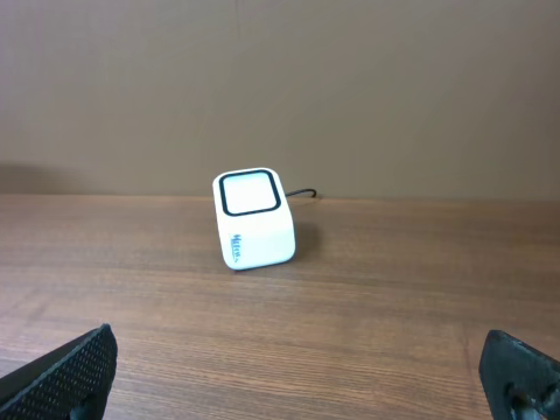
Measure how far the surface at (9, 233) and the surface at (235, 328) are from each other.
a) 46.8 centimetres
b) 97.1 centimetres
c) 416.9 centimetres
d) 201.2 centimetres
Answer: a
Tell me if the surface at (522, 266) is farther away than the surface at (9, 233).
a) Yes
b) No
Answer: b
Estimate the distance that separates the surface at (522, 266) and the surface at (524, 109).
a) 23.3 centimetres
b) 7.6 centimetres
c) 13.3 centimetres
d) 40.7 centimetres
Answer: a
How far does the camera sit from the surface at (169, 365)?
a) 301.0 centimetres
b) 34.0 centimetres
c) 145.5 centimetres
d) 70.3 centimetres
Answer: b
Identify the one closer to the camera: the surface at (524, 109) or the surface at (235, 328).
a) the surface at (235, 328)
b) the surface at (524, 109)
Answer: a
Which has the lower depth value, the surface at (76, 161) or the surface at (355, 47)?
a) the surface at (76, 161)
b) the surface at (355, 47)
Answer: b
